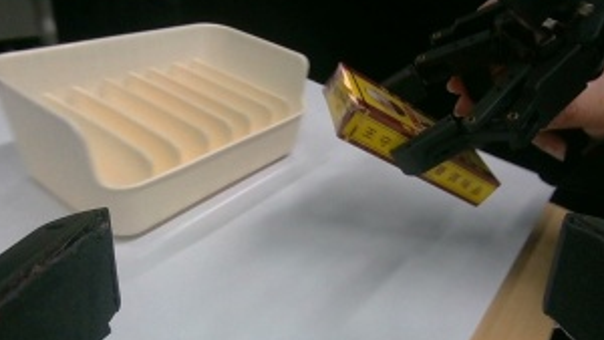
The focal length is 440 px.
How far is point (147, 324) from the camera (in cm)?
25.9
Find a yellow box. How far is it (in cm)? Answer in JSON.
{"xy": [377, 121], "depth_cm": 24.7}
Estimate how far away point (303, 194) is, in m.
0.393
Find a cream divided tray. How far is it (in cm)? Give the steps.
Location: (156, 113)
Edge pixels: (21, 151), (302, 108)
Size in pixels = √((302 - 21)² + (151 - 108)²) = 284 px
True size ≈ 24.1 cm
Depth = focal length · true size / size in pixels = 440 · 24.1 / 284 = 37.3 cm
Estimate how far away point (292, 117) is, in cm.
39.5
